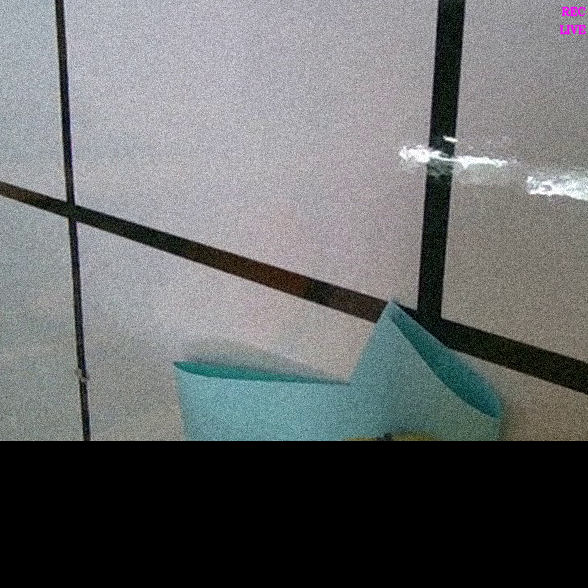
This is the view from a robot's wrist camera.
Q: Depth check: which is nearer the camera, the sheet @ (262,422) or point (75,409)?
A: sheet @ (262,422)
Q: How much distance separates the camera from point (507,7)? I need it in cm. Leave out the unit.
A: 7.1
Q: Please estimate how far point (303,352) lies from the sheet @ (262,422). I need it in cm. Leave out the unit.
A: 1.6
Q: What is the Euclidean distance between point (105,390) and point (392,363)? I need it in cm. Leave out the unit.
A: 9.1
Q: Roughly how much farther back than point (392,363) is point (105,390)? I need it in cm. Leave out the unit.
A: 6.6
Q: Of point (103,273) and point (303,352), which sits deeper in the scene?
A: point (103,273)
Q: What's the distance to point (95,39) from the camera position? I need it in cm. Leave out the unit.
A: 13.6
